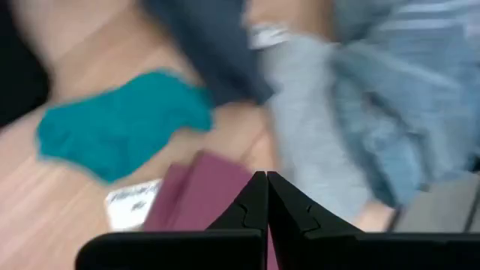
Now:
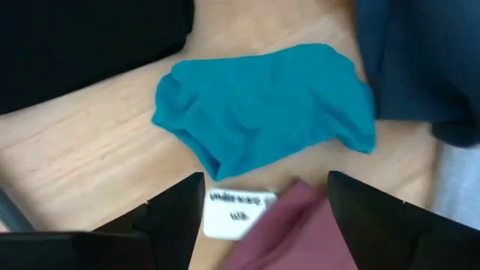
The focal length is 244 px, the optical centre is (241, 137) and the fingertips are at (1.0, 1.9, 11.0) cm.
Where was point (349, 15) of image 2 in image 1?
[178, 42]
